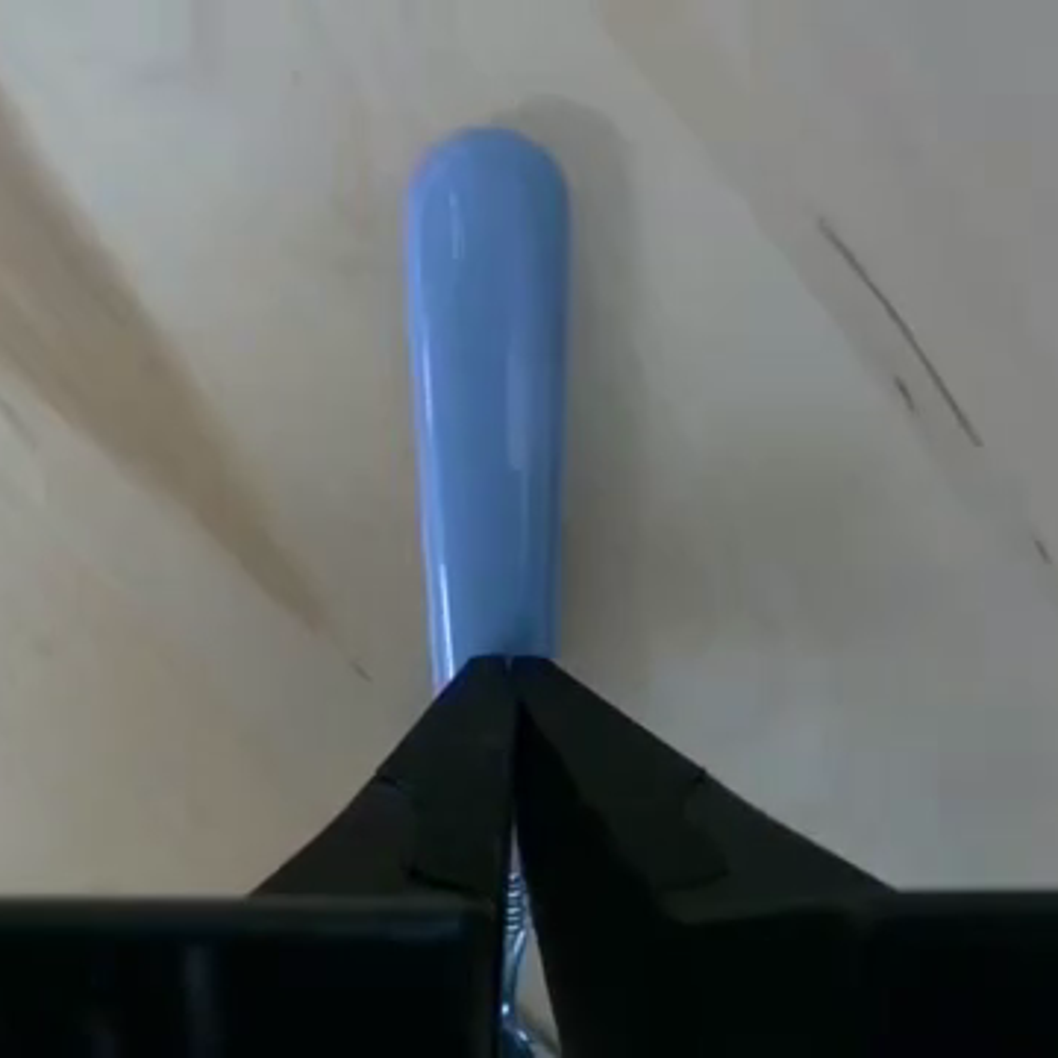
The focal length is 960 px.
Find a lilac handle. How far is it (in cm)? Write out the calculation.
Position in the image: (489, 204)
Edge pixels: (415, 408), (562, 408)
Size in pixels = 562 − 415 = 147 px
Real size ≈ 1.7 cm
Distance = focal length × real size / size in pixels = 960 × 1.7 / 147 = 11.1 cm
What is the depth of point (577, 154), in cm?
10.8
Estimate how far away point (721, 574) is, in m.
0.12
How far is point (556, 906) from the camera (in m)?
0.08
